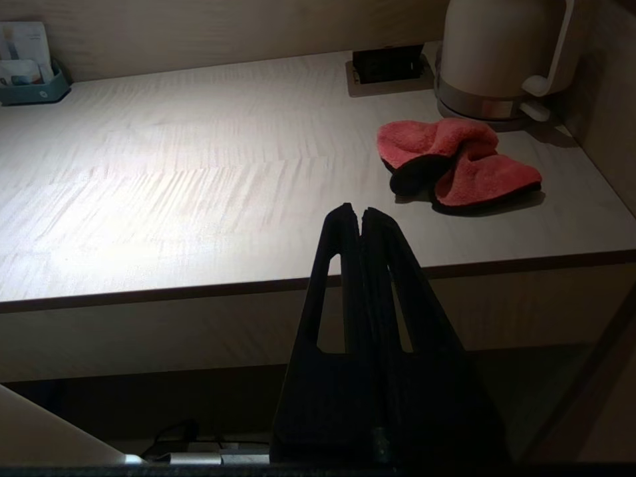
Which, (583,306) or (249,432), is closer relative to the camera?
(583,306)

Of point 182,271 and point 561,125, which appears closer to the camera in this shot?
point 182,271

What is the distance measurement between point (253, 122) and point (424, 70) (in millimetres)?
288

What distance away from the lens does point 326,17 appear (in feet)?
2.41

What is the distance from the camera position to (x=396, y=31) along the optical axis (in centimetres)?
74.7

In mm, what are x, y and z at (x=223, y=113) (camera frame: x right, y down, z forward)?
(-146, -194, 667)

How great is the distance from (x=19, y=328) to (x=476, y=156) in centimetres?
53.9

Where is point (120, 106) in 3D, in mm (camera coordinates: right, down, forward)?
(-334, -222, 726)

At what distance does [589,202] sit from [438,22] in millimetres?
455

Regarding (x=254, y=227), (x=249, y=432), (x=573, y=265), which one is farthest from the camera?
(x=249, y=432)

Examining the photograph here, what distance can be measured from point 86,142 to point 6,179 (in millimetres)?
118

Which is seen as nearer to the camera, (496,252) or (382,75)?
(496,252)

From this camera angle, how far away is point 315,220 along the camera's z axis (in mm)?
472

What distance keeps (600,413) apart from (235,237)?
52.9 centimetres

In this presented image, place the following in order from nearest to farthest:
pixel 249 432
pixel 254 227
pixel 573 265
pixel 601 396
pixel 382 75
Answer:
pixel 573 265 → pixel 254 227 → pixel 601 396 → pixel 382 75 → pixel 249 432

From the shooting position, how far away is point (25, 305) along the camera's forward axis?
0.45 metres

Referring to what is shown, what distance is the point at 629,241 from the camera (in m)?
0.40

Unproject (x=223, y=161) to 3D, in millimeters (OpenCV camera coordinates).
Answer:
(-125, -103, 574)

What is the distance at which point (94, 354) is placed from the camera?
51.4 centimetres

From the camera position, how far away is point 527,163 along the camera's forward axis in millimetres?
493

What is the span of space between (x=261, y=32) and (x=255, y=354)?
0.55 m

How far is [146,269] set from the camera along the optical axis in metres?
0.45

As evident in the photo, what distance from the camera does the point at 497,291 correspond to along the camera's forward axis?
430 mm
